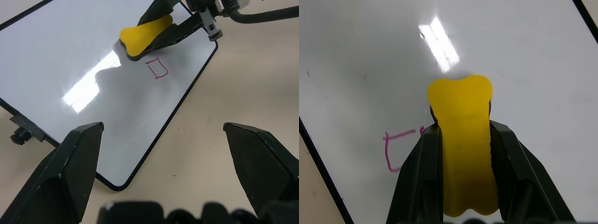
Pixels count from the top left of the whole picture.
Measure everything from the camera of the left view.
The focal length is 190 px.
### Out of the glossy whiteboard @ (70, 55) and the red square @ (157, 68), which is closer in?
the glossy whiteboard

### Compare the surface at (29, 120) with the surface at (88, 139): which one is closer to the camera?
the surface at (88, 139)

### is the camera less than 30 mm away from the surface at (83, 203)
nope

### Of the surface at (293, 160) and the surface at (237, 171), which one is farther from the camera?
the surface at (237, 171)

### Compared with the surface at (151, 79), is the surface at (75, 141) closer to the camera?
yep

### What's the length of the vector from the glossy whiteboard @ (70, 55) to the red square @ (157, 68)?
102 mm

